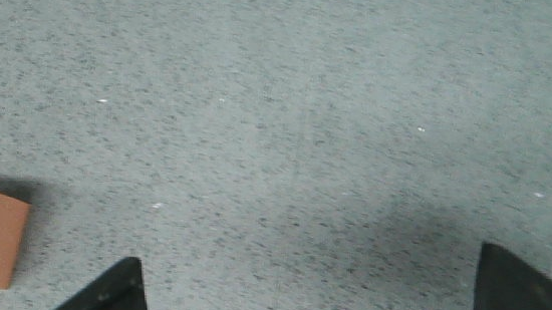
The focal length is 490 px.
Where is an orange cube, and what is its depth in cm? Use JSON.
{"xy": [4, 237], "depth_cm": 32.7}
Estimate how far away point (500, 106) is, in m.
0.39
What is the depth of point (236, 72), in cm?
39.2
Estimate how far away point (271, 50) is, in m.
0.40
